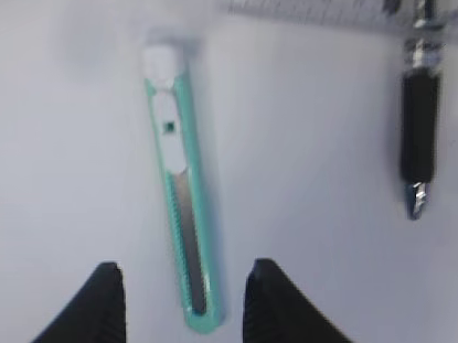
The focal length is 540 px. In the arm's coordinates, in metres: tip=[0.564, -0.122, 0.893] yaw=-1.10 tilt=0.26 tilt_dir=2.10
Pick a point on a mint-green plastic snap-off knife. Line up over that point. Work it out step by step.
Mint-green plastic snap-off knife: at (169, 93)
Spot straight below the gripper: (240, 124)
Gap right in the image ~ -0.026 m
Gap up in the image ~ 0.013 m
Image right, in the arm's axes = (cos(yaw), sin(yaw)) = (cos(-1.10), sin(-1.10)) = (0.454, -0.891)
Image up, in the arm's axes = (-sin(yaw), cos(yaw)) = (0.891, 0.454)
Move = gap right * image right + gap up * image up = -0.026 * (0.454, -0.891) + 0.013 * (0.891, 0.454) = (0.000, 0.029) m
New position = tip + move = (0.564, -0.122) + (0.000, 0.029) = (0.564, -0.093) m
Distance to move = sqrt(0.000**2 + 0.029**2) = 0.029 m
Already lined up (within 0.02 m)? 0.029 >= 0.02, so no
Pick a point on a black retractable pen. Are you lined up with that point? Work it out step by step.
Black retractable pen: at (417, 113)
Spot straight below the gripper: (240, 124)
Gap right in the image ~ 0.060 m
Gap up in the image ~ 0.013 m
Image right, in the arm's axes = (cos(yaw), sin(yaw)) = (cos(-1.10), sin(-1.10)) = (0.454, -0.891)
Image up, in the arm's axes = (-sin(yaw), cos(yaw)) = (0.891, 0.454)
Move = gap right * image right + gap up * image up = 0.060 * (0.454, -0.891) + 0.013 * (0.891, 0.454) = (0.039, -0.048) m
New position = tip + move = (0.564, -0.122) + (0.039, -0.048) = (0.603, -0.170) m
Distance to move = sqrt(0.039**2 + (-0.048)**2) = 0.062 m
Lined up (within 0.02 m)? 0.062 >= 0.02, so no
